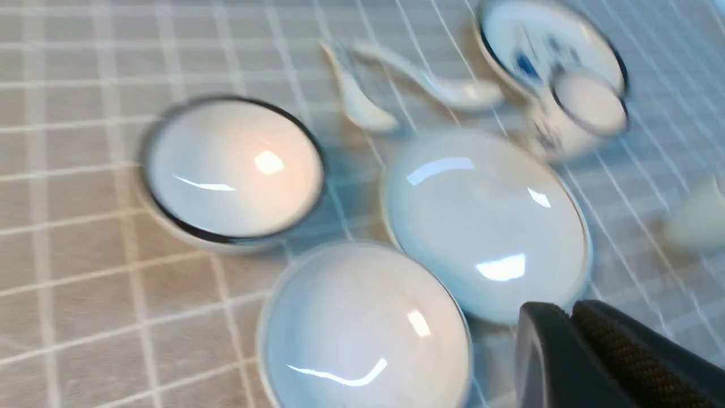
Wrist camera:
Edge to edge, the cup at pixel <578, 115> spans 65 mm.
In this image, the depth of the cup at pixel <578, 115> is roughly 426 mm.
